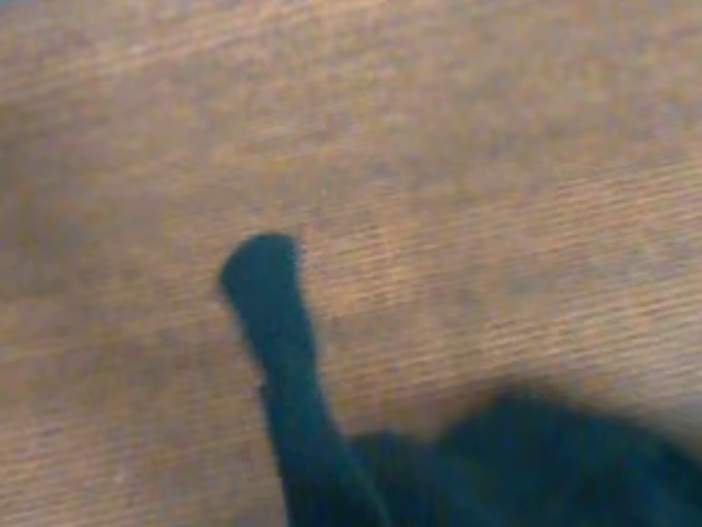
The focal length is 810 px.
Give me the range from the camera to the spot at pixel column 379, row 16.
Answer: Estimated at 221mm.
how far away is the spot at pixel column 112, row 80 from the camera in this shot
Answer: It's 223mm away.
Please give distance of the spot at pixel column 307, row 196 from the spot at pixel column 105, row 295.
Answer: Approximately 59mm.
